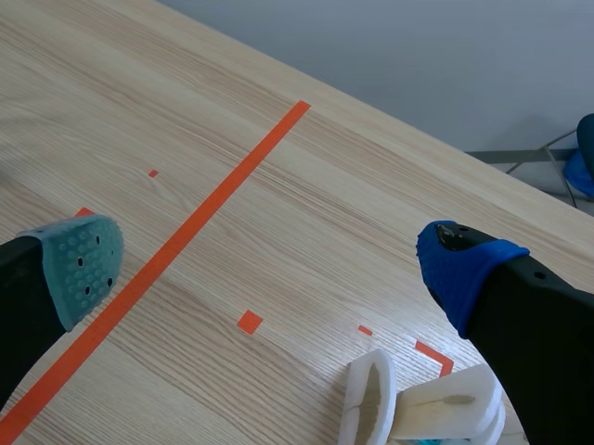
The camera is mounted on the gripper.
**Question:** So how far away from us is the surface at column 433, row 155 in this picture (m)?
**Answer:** 0.540 meters

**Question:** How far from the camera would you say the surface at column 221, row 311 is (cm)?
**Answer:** 36.5 centimeters

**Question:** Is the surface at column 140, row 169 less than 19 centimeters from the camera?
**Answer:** no

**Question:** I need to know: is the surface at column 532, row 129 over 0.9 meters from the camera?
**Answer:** yes

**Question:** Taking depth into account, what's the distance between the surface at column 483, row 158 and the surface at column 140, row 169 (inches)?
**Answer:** 61.1 inches

